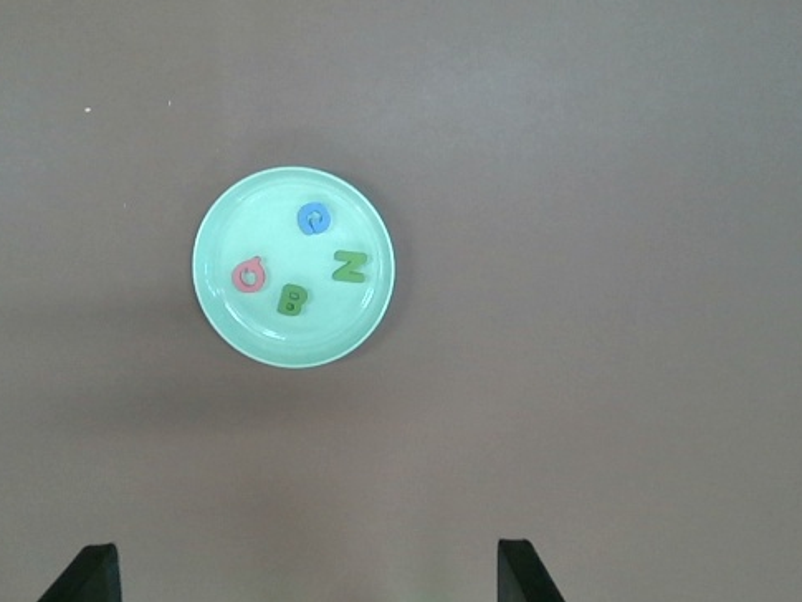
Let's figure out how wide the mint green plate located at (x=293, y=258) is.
19.8 centimeters.

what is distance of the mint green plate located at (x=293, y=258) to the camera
64.7 centimeters.

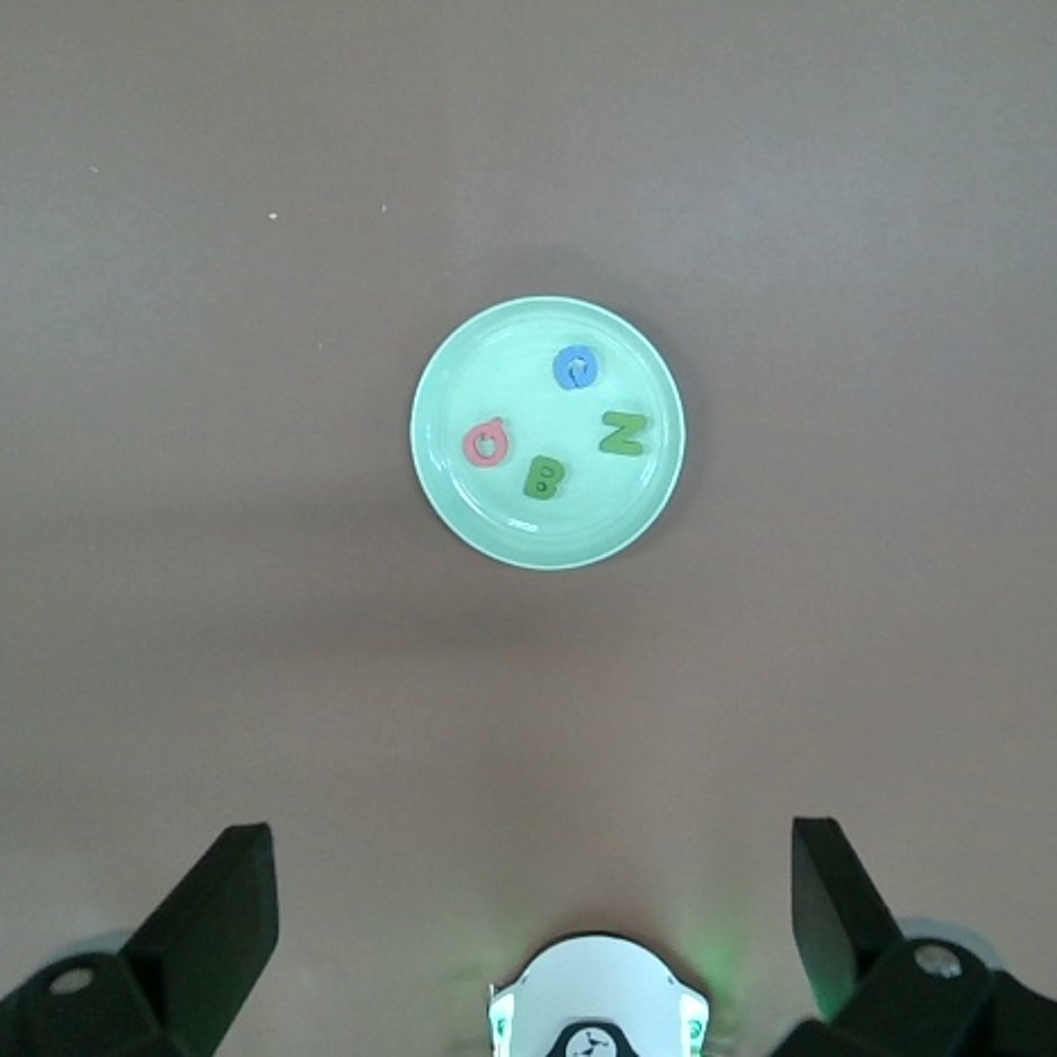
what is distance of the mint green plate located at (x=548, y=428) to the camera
65.4 centimeters.

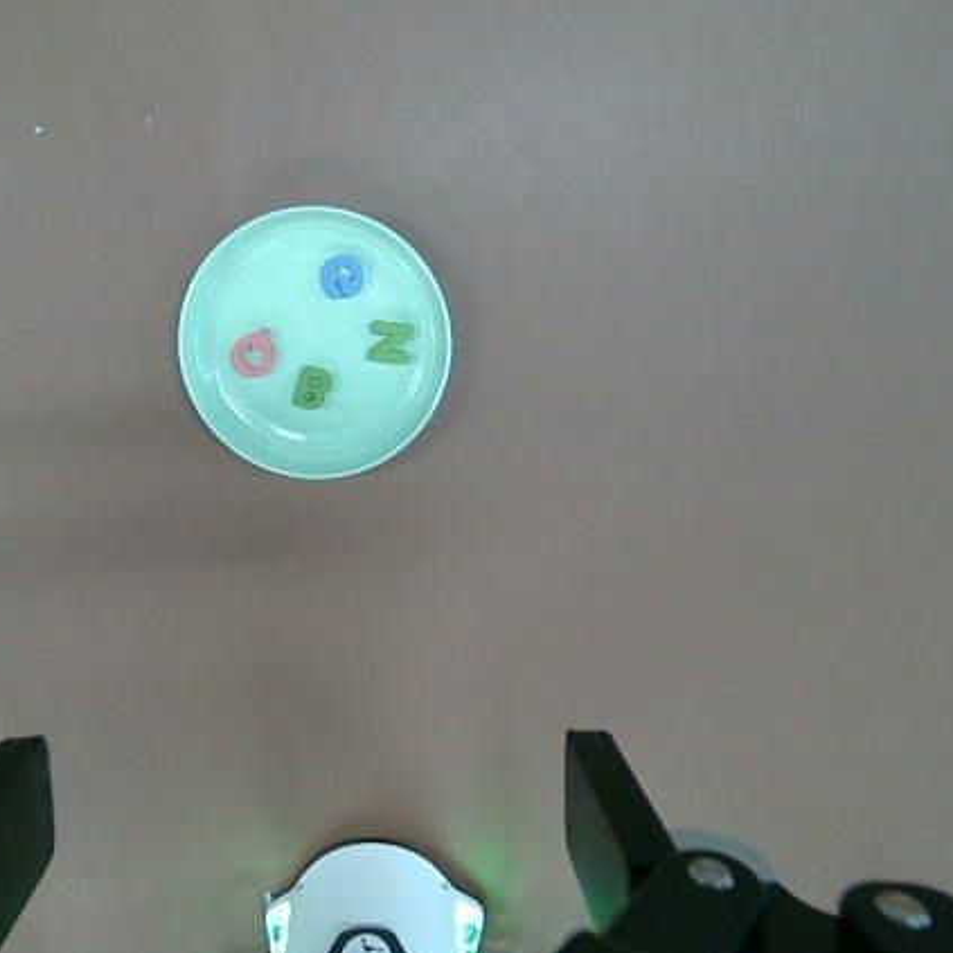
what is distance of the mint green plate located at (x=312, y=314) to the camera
64.9 centimeters.

